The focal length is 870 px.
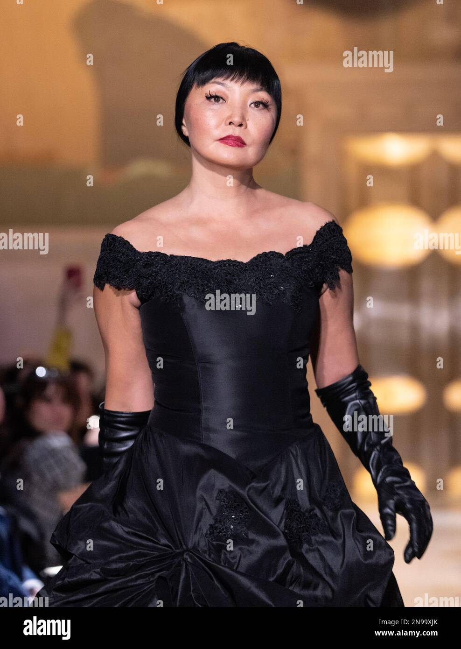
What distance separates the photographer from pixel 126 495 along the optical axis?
1615 millimetres

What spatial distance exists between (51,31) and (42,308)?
145cm

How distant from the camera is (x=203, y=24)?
466cm

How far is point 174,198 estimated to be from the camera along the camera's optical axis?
1759mm

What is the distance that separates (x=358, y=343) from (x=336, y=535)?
3619mm

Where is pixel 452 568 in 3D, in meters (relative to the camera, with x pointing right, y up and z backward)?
(1.03, -1.13, -4.01)

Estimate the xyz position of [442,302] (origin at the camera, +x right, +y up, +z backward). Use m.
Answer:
(1.22, 0.12, -4.97)

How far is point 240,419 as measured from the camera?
1.58 metres

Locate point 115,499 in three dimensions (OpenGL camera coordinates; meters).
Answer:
(-0.22, -0.33, -1.62)

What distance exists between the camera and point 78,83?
15.0 feet

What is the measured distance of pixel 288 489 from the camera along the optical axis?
5.13 feet

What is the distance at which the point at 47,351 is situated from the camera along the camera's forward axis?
4.39m

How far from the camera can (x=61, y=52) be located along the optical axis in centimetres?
452

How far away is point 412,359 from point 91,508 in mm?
3594

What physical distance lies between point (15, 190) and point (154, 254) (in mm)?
3125

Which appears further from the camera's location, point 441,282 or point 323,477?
point 441,282

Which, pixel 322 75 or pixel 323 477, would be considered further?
pixel 322 75

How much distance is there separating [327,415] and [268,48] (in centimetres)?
208

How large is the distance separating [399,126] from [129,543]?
12.5 ft

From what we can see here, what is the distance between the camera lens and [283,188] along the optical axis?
4738 mm
